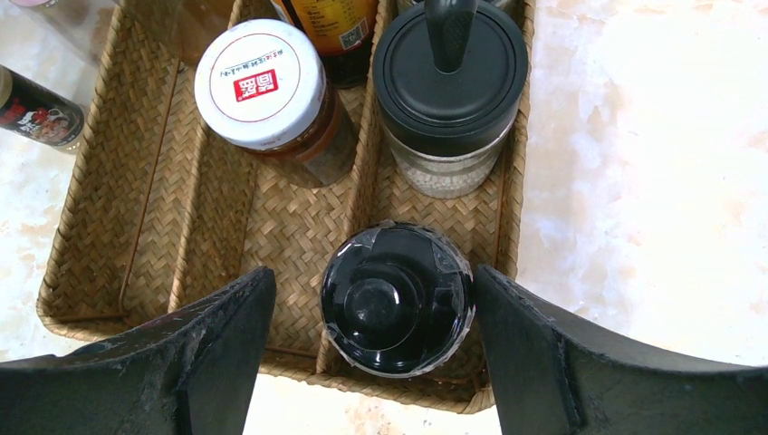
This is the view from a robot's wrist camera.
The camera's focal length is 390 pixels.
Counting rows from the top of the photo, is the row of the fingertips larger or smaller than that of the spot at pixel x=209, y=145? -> larger
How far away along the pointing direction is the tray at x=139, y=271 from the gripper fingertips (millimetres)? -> about 69 millimetres
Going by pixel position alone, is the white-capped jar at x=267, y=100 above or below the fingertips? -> above
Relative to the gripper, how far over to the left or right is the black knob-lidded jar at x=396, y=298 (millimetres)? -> 8 millimetres right
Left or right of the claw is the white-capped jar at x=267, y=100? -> left
